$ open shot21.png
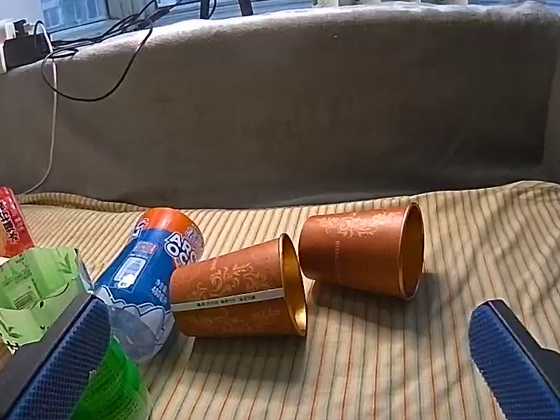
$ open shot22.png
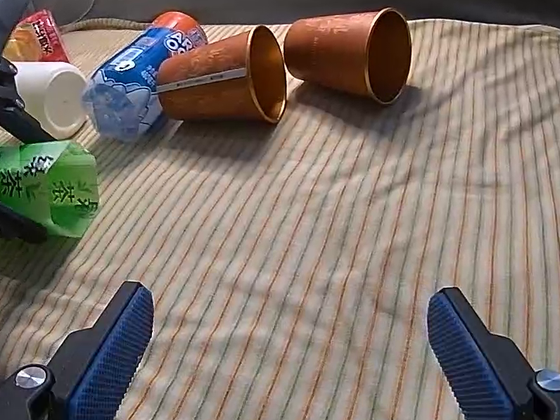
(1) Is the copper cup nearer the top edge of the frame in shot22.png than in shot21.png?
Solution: yes
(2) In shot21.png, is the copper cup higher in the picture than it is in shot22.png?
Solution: no
